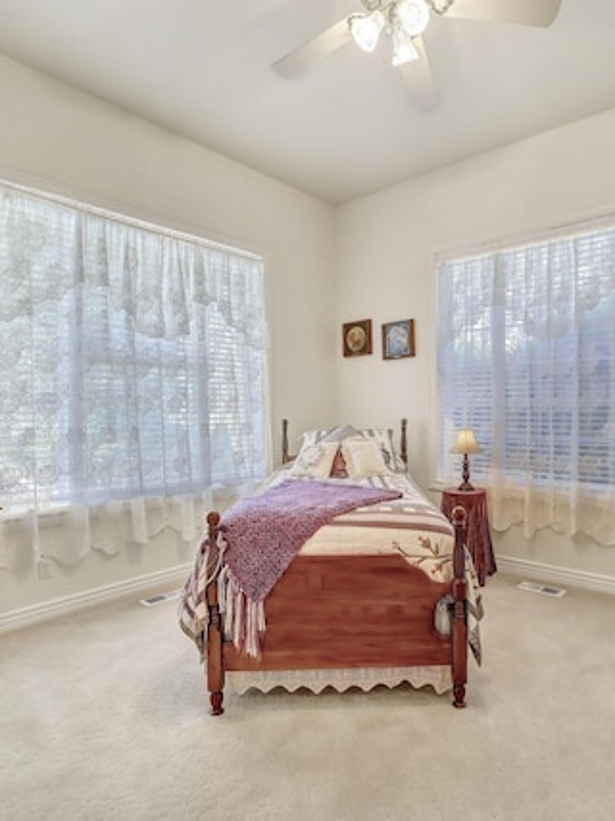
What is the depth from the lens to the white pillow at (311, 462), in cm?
337.0
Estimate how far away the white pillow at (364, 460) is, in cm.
336.7
